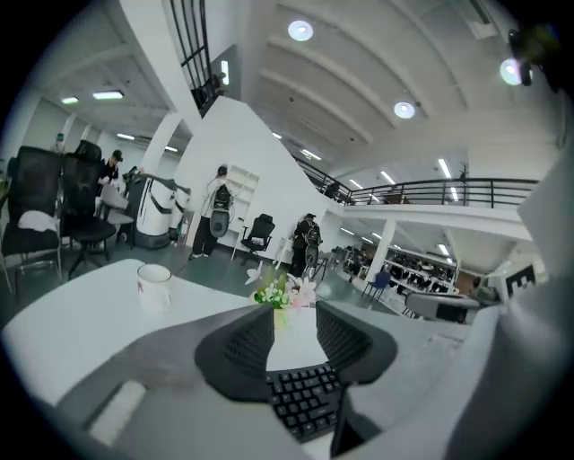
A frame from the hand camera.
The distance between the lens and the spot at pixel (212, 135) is 2.46 metres.
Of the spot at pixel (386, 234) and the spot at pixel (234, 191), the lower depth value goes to the spot at pixel (234, 191).
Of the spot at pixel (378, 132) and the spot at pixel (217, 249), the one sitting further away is the spot at pixel (378, 132).
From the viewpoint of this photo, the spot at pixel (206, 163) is 2.53 metres away.
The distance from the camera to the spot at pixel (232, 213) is 2.84 metres.
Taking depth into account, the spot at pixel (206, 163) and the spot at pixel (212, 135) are 0.73 metres apart.
